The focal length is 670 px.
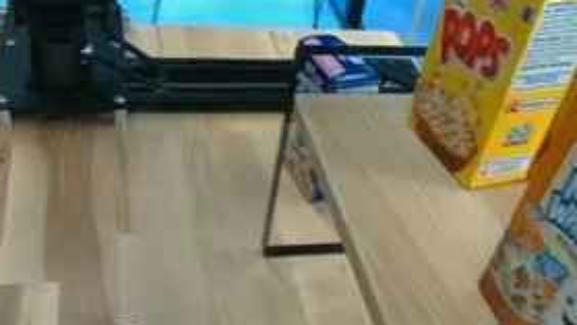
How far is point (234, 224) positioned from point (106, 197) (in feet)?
0.365

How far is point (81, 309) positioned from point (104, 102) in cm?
24.0

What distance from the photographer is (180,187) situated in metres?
0.587

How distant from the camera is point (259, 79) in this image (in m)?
0.730

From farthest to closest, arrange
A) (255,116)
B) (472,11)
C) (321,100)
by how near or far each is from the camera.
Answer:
1. (255,116)
2. (321,100)
3. (472,11)

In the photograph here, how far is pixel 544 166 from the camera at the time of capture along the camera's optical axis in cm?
28.2

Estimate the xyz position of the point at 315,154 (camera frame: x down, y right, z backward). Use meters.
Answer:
(-0.004, 0.016, -0.405)

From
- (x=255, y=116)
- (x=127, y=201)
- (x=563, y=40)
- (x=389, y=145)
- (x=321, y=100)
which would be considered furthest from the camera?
(x=255, y=116)

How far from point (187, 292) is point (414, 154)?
198mm

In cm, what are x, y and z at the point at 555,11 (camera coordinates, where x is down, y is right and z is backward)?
(-7.0, 12.5, -33.0)

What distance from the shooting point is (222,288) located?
50.1 cm

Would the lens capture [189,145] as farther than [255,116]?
No

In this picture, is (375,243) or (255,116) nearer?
(375,243)

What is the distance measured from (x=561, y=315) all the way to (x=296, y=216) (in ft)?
1.061

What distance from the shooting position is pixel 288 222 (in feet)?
1.876

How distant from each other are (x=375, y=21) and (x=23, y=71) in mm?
2387

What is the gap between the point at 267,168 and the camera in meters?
0.628

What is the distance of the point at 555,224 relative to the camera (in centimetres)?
27.7

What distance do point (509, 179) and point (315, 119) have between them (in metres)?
0.123

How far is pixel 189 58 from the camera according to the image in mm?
736

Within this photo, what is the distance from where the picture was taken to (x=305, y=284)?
51.8 cm

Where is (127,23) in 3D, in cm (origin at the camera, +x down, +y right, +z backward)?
(-16.1, -19.1, -80.1)
